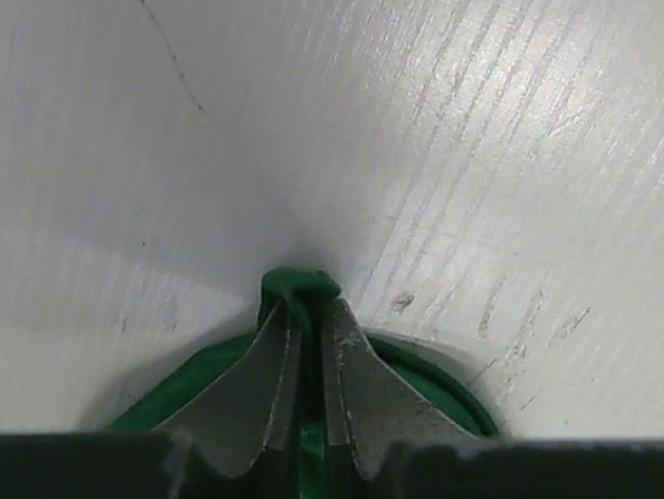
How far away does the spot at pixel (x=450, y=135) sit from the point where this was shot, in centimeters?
13 cm from the camera.
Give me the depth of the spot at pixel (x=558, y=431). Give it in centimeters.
Depth: 17 cm.
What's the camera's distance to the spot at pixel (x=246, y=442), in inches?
It's about 3 in away.
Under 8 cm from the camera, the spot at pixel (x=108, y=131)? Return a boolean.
False
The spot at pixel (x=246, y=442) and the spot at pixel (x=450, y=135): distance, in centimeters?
Straight line: 7 cm.
